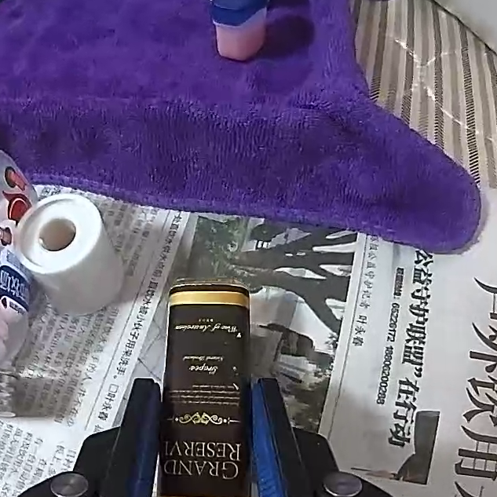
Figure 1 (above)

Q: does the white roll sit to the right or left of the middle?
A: left
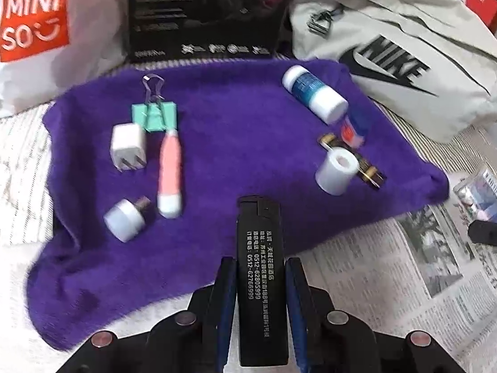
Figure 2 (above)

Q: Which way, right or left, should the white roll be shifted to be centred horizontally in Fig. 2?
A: left
